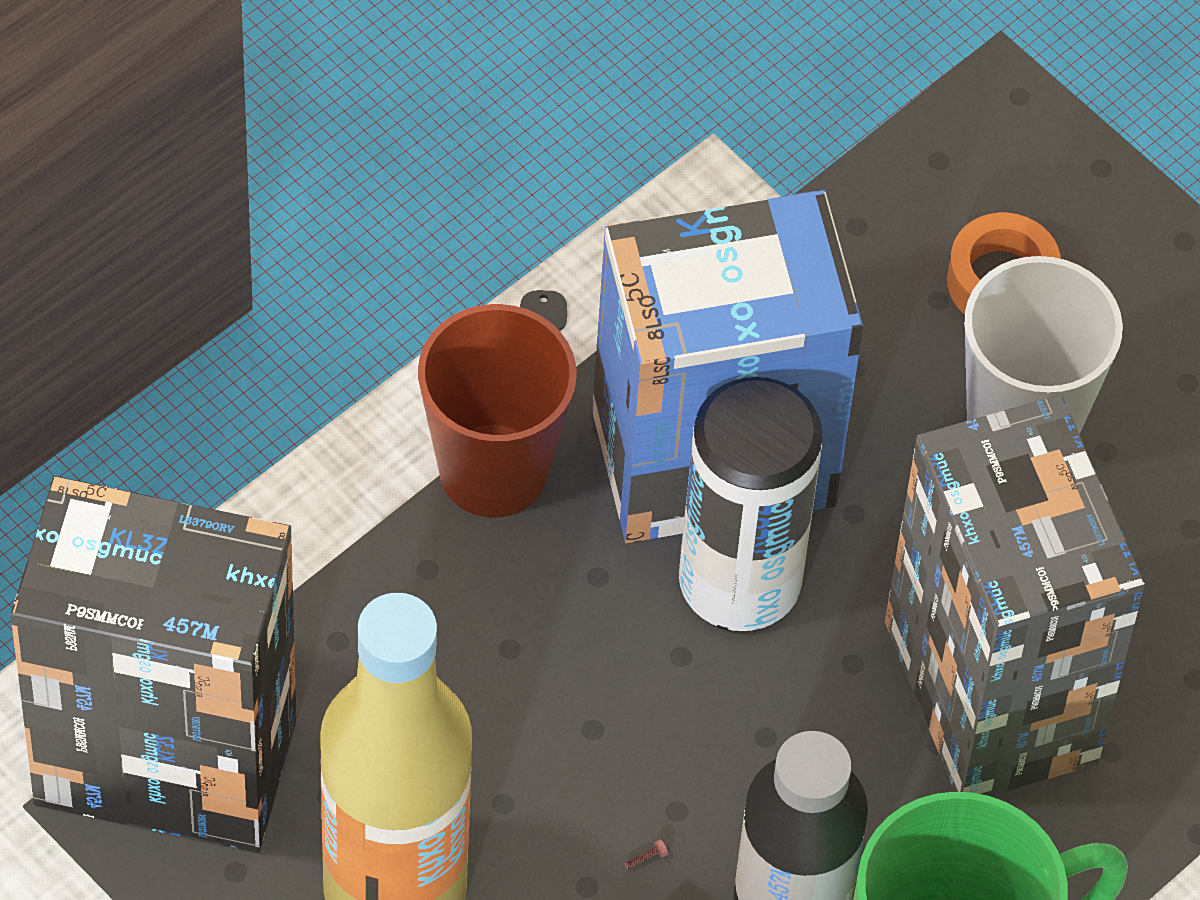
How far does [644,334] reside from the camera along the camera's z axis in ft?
7.447

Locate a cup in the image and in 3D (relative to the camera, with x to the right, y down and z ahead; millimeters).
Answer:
[495,404], at (-45, -20, 2408)

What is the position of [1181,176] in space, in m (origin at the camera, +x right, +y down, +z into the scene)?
(0.338, -0.159, 3.226)

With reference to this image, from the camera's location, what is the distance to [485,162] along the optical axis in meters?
3.214

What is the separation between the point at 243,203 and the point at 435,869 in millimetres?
877

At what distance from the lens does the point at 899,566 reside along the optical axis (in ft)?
7.645

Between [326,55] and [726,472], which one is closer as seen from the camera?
[726,472]

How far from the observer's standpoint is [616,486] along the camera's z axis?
2.394 meters

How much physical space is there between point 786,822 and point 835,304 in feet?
0.716

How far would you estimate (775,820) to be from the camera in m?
2.224

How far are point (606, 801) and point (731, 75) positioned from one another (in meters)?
0.986

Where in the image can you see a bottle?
[396, 767]

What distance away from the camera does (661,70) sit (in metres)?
3.249

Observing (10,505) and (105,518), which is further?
(10,505)

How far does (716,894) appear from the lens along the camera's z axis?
2.318m

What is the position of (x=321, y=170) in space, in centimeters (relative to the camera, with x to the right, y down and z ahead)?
(-16.1, -16.2, 320.7)

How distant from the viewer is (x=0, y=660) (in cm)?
304.4

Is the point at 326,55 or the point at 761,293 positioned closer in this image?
the point at 761,293

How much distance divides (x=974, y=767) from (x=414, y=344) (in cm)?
90.1
